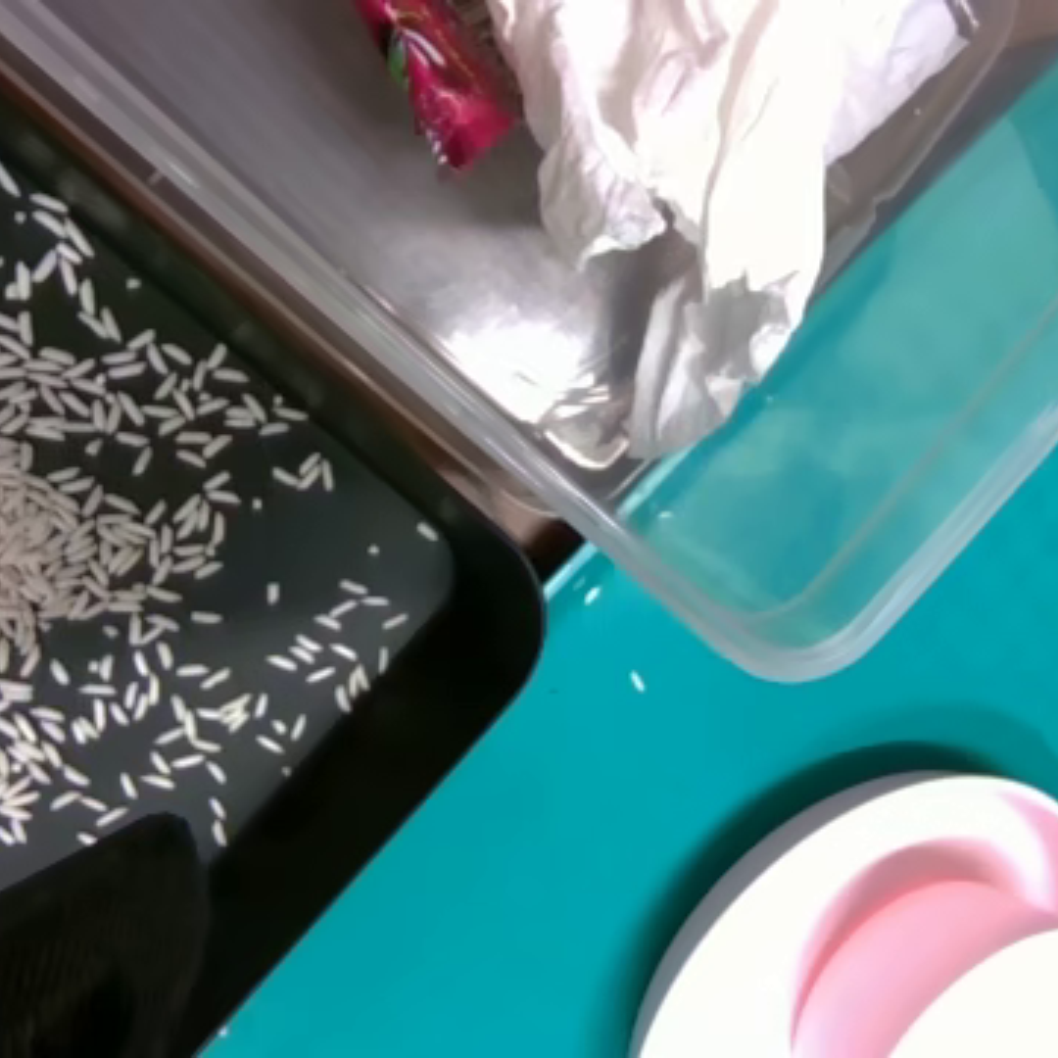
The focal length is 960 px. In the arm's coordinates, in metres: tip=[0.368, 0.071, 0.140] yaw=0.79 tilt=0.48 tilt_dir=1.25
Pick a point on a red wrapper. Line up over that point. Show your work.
Red wrapper: at (442, 69)
Spot straight below the gripper: (393, 530)
Offset right in the picture ≈ 0.004 m
Offset up in the picture ≈ 0.091 m
Picture right, in the arm's axes = (cos(yaw), sin(yaw)) = (cos(0.79), sin(0.79)) = (0.704, 0.710)
Picture up, in the arm's axes = (-sin(yaw), cos(yaw)) = (-0.710, 0.704)
Move = offset right × picture right + offset up × picture up = 0.004 × (0.704, 0.710) + 0.091 × (-0.710, 0.704) = (-0.062, 0.067) m
Goal = tip + move = (0.368, 0.071) + (-0.062, 0.067) = (0.306, 0.138) m
Distance to move = √((-0.062)² + 0.067²) = 0.091 m
Lined up already (within 0.02 m)? 0.091 ≥ 0.02, so no
